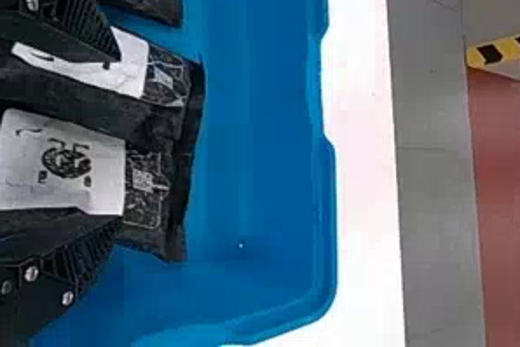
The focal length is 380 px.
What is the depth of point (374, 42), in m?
0.429
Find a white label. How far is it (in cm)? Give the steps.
Position in the image: (58, 161)
Opposite edges: (56, 207), (59, 122)
Size in pixels = √((59 − 56)² + (207 − 122)²) = 85 px
True size ≈ 4.5 cm
Distance = focal length × true size ÷ size in pixels = 380 × 4.5 ÷ 85 = 20.1 cm
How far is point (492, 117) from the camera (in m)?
2.222
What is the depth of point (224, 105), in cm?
30.7
